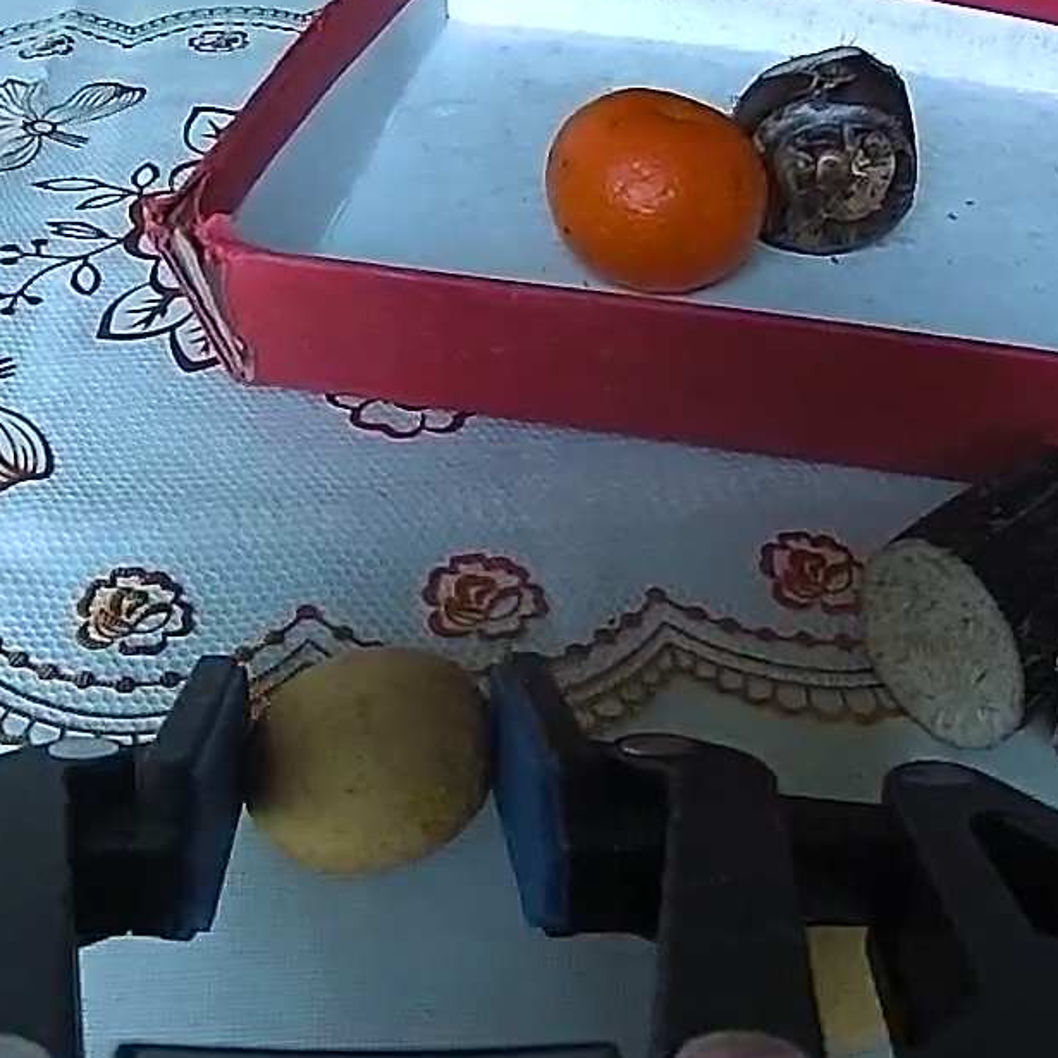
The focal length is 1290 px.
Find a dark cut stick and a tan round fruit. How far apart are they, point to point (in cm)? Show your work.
Dark cut stick: pixel (986, 589), depth ~ 14.9 cm
Tan round fruit: pixel (365, 768), depth ~ 13.5 cm
Difference across the image ~ 8.0 cm
Depth difference = 14.9 - 13.5 = 1.4 cm
Straight-line distance = sqrt(difference across the image**2 + depth difference**2) = sqrt(8.0**2 + 1.4**2) = 8.1 cm
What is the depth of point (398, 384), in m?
0.222
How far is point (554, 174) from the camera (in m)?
0.250
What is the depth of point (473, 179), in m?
0.294
